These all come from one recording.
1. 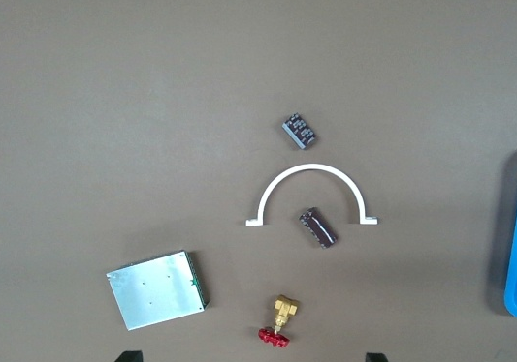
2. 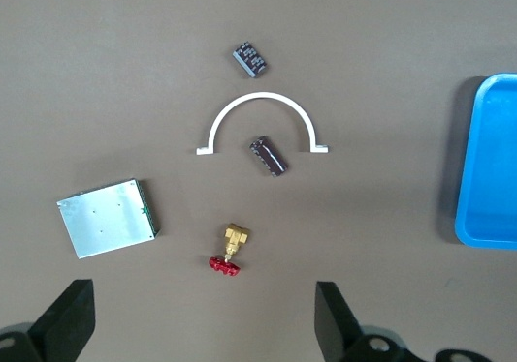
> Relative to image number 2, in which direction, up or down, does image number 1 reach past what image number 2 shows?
up
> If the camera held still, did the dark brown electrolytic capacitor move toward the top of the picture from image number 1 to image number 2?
yes
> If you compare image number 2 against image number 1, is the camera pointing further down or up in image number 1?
up
